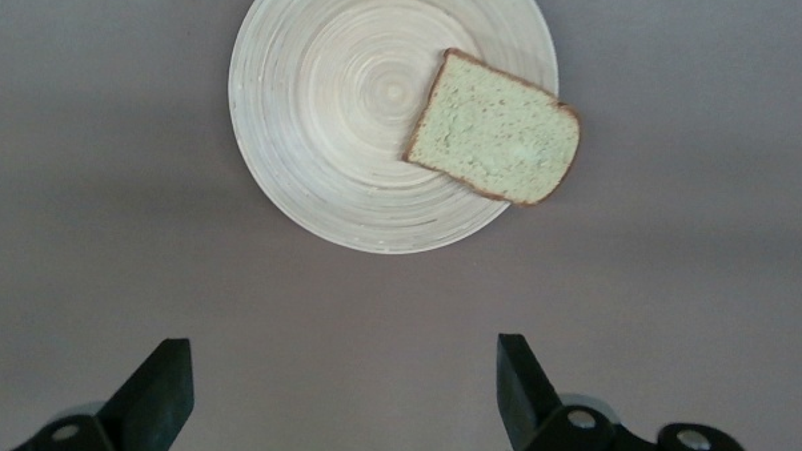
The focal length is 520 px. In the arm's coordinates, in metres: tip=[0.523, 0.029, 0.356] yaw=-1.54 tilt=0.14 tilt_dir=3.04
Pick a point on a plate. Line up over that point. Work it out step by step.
Plate: pixel (344, 37)
Where the gripper would land: (375, 133)
Offset right in the picture ≈ -0.027 m
Offset up in the picture ≈ 0.093 m
Picture right, in the arm's axes = (cos(yaw), sin(yaw)) = (cos(-1.54), sin(-1.54)) = (0.031, -1.000)
Picture up, in the arm's axes = (-sin(yaw), cos(yaw)) = (1.000, 0.031)
Move = offset right × picture right + offset up × picture up = -0.027 × (0.031, -1.000) + 0.093 × (1.000, 0.031) = (0.092, 0.030) m
New position = tip + move = (0.523, 0.029) + (0.092, 0.030) = (0.615, 0.059) m
Distance to move = √(0.092² + 0.030²) = 0.097 m
Already lined up (within 0.02 m)? 0.097 ≥ 0.02, so no
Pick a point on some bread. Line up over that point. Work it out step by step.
Bread: pixel (489, 131)
Where the gripper would land: (375, 133)
Offset right in the picture ≈ 0.105 m
Offset up in the picture ≈ 0.008 m
Picture right, in the arm's axes = (cos(yaw), sin(yaw)) = (cos(-1.54), sin(-1.54)) = (0.031, -1.000)
Picture up, in the arm's axes = (-sin(yaw), cos(yaw)) = (1.000, 0.031)
Move = offset right × picture right + offset up × picture up = 0.105 × (0.031, -1.000) + 0.008 × (1.000, 0.031) = (0.011, -0.105) m
New position = tip + move = (0.523, 0.029) + (0.011, -0.105) = (0.534, -0.076) m
Distance to move = √(0.011² + (-0.105)²) = 0.106 m
Already lined up (within 0.02 m)? 0.106 ≥ 0.02, so no
